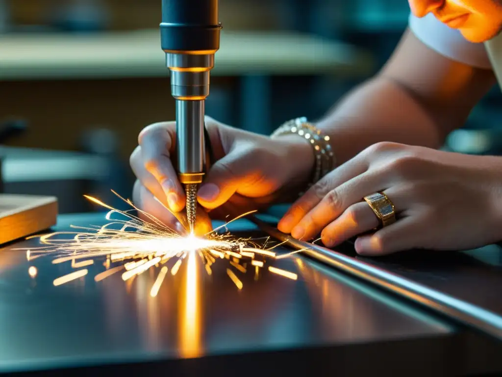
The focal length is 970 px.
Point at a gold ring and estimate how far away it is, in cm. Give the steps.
Pixel: (382, 208)
Endpoints: (372, 194), (392, 223)
Size in pixels = √((392 - 372)² + (223 - 194)²) = 35 px
True size ≈ 2.2 cm
Distance from the camera = focal length · true size / size in pixels = 970 · 2.2 / 35 = 61.0 cm
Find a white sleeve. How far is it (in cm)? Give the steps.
Pixel: (448, 41)
Endpoints: (410, 19), (490, 66)
Size in pixels = √((490 - 410)² + (66 - 19)²) = 93 px
True size ≈ 8.1 cm
Distance from the camera = focal length · true size / size in pixels = 970 · 8.1 / 93 = 84.5 cm
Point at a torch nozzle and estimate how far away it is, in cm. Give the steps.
Pixel: (191, 205)
Endpoints: (191, 183), (191, 233)
Size in pixels = 233 - 183 = 50 px
True size ≈ 3.3 cm
Distance from the camera = focal length · true size / size in pixels = 970 · 3.3 / 50 = 64.0 cm
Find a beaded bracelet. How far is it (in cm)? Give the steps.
Pixel: (315, 143)
Endpoints: (291, 120), (331, 170)
Size in pixels = √((331 - 291)² + (170 - 120)²) = 64 px
True size ≈ 5.0 cm
Distance from the camera = focal length · true size / size in pixels = 970 · 5.0 / 64 = 75.8 cm
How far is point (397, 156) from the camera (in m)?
0.62
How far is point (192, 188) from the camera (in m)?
0.62
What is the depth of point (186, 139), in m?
0.59
